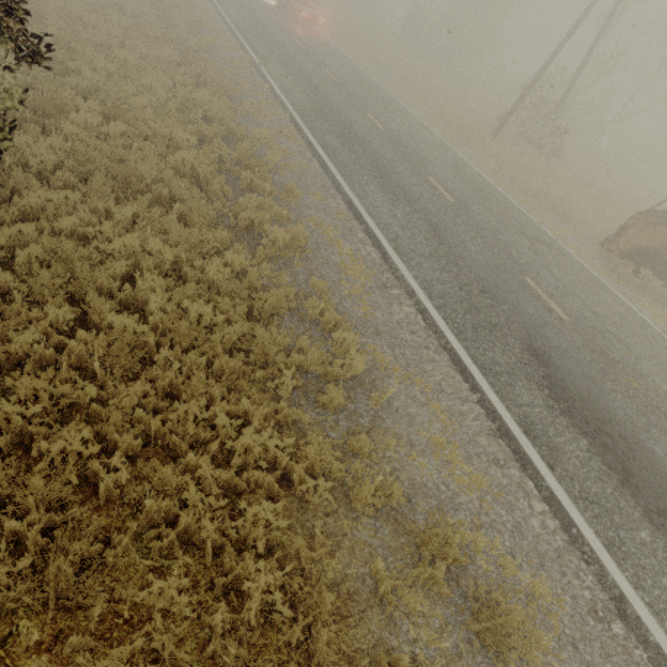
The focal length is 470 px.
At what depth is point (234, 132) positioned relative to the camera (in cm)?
1233

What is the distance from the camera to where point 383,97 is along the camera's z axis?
69.8 feet

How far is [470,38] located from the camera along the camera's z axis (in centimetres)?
3302

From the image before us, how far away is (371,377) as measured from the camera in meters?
7.56

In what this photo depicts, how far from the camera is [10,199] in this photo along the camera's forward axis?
24.4 ft

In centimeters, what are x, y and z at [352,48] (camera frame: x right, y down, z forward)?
(109, -1784, 2870)

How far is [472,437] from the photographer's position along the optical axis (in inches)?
295

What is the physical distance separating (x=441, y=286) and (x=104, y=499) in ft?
25.2

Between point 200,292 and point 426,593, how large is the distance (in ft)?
16.5

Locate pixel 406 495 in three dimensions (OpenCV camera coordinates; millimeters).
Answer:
(891, 2046, 6209)

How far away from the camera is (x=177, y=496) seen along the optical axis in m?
5.04

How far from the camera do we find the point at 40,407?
15.2 ft

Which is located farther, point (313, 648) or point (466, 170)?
point (466, 170)

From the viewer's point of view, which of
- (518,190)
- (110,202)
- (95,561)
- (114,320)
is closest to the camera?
(95,561)

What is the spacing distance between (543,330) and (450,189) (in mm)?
6417

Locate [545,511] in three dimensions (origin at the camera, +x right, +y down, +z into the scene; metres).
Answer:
(2.86, 2.43, 6.94)

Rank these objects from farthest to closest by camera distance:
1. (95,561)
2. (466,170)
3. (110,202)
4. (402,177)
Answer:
1. (466,170)
2. (402,177)
3. (110,202)
4. (95,561)

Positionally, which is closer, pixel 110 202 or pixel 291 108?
pixel 110 202

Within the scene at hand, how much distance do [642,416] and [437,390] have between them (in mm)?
4148

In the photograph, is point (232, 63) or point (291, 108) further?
point (232, 63)

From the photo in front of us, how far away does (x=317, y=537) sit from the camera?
5273 mm

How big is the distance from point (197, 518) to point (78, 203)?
591 cm
